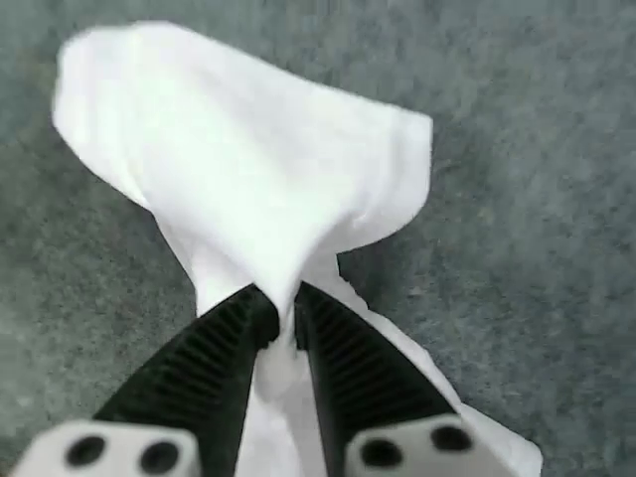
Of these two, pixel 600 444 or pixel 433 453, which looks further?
pixel 600 444

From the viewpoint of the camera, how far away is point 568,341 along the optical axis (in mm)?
217

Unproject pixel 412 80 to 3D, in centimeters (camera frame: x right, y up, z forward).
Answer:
(4.5, 6.8, 20.4)

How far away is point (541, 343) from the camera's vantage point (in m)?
0.218

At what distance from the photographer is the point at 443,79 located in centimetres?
20.4

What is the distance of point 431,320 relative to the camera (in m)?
0.219

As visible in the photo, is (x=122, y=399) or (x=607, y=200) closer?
(x=122, y=399)

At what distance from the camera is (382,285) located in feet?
0.716

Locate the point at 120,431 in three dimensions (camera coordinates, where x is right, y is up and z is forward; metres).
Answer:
(-0.032, -0.034, 0.076)

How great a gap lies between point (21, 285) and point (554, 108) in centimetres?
26.9

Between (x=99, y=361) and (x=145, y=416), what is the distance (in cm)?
17.1

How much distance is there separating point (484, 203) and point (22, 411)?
0.258 m

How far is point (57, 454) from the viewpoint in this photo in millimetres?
71

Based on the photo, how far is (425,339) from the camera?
8.69 inches

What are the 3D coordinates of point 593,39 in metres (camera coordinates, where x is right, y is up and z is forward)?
(0.123, 0.084, 0.198)

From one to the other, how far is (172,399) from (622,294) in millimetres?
214

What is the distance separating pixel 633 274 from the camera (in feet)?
0.694

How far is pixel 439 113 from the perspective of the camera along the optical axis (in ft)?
0.675

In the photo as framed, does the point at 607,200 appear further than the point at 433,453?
Yes

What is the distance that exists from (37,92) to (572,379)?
0.291m

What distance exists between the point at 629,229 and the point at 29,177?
0.286 m
